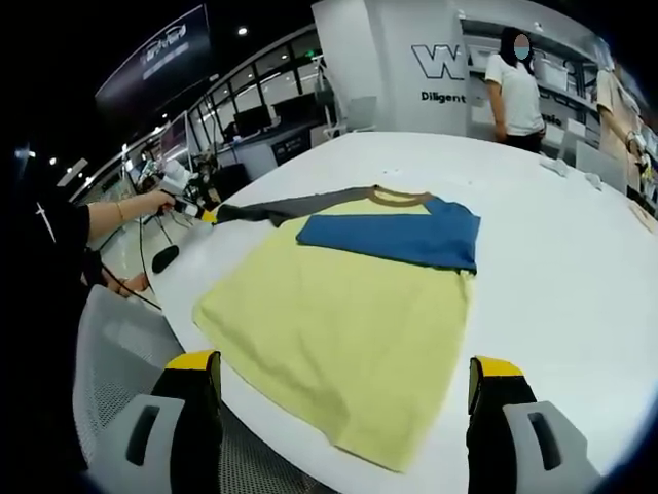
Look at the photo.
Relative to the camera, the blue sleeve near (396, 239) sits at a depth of 32 cm.
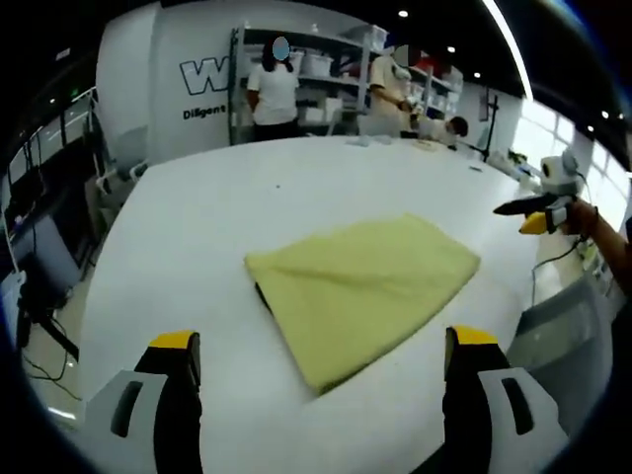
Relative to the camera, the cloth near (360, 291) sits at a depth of 27 cm.
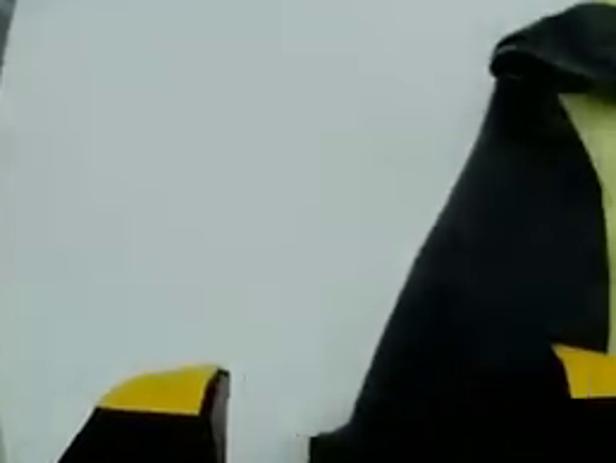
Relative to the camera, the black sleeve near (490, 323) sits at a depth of 14 cm.
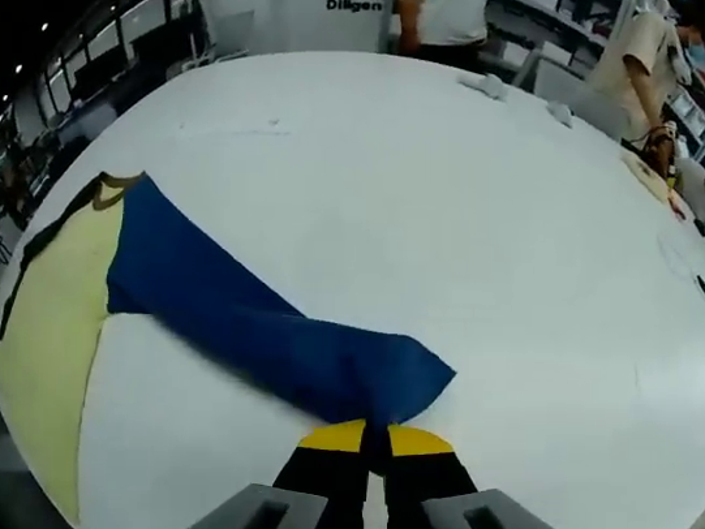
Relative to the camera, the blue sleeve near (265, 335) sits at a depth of 16 cm.
